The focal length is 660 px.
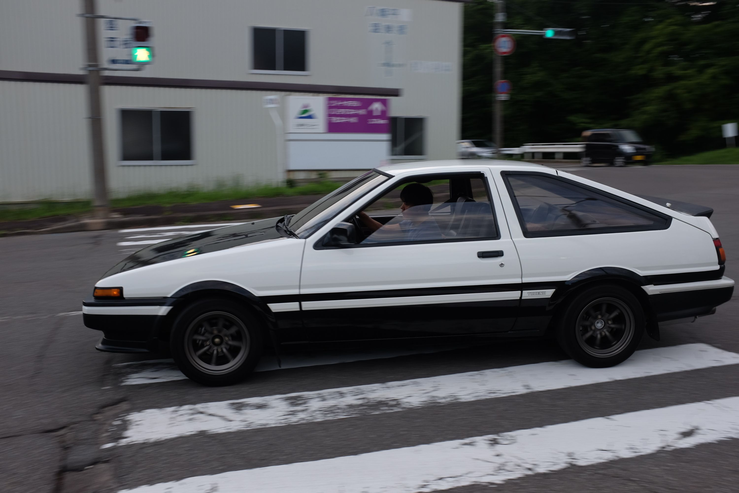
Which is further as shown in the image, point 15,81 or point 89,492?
point 15,81

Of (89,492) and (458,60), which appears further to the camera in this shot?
(458,60)

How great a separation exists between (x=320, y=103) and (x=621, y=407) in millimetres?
16676

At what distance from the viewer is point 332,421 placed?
4.05m

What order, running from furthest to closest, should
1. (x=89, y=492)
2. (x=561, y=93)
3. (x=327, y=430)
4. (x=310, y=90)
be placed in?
1. (x=561, y=93)
2. (x=310, y=90)
3. (x=327, y=430)
4. (x=89, y=492)

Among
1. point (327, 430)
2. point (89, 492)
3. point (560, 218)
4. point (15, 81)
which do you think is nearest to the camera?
point (89, 492)

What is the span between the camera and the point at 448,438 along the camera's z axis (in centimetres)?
382

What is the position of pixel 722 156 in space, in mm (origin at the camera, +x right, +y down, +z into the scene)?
(15896, -4053, 29766)

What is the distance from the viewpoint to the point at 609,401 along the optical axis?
4312 millimetres

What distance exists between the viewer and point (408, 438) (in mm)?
3826

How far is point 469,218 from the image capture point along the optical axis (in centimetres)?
482

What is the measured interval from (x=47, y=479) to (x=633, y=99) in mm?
40610

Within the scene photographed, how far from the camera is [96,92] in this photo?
1317 centimetres

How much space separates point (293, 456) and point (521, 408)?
1.50m

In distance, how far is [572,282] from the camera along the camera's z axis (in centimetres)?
471

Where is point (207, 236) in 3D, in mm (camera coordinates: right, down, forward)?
(-1333, -80, 5426)

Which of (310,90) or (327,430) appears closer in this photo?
(327,430)

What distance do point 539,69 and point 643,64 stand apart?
6.87 m

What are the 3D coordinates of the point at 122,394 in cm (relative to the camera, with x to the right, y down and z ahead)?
(-169, 101, 452)

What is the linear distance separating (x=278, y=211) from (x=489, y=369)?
10.1 meters

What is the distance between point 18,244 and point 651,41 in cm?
3562

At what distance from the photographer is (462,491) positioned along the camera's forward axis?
3.27 m

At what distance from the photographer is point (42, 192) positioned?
56.3ft
